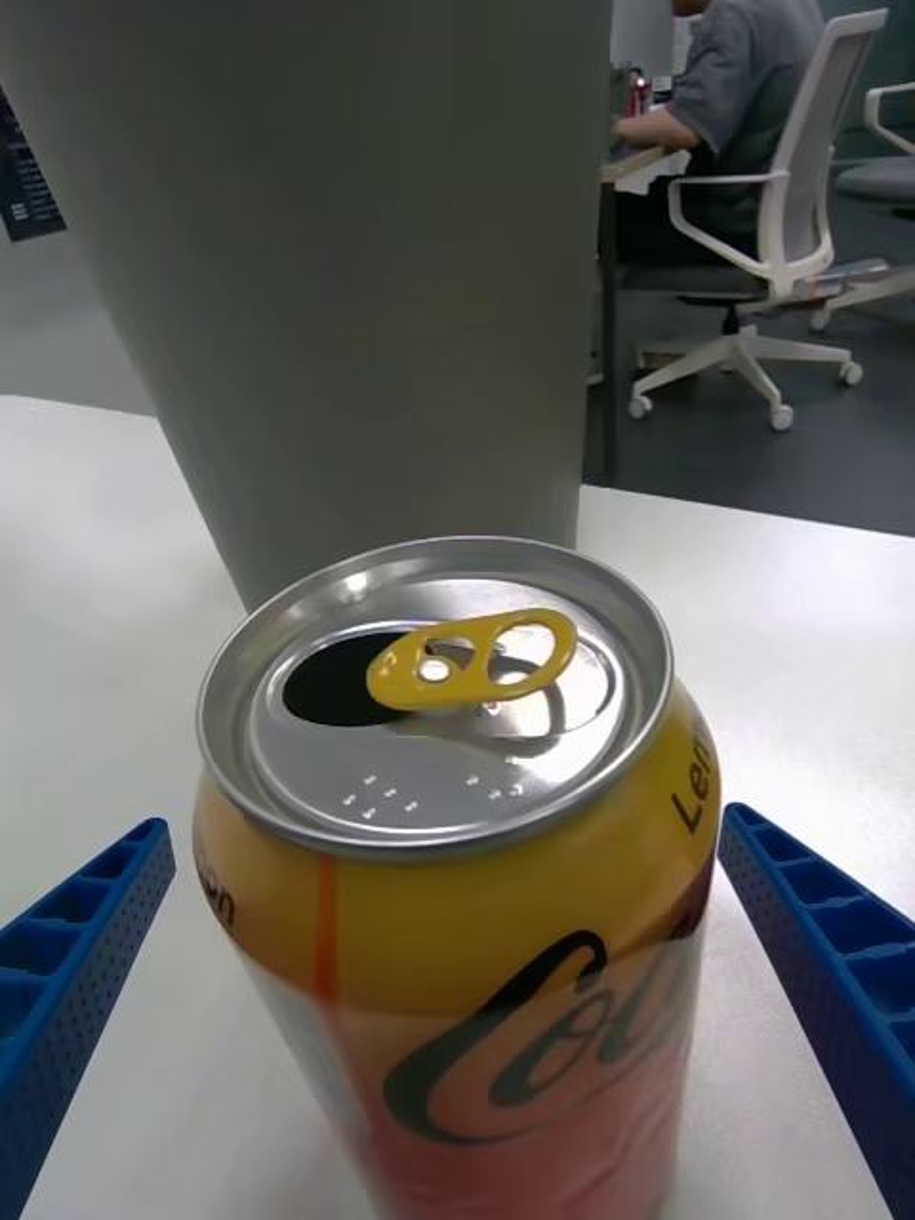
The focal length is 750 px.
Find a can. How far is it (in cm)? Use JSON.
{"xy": [475, 858], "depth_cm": 7.2}
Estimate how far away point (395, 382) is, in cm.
22.8
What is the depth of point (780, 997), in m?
0.17
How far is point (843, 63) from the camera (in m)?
1.62
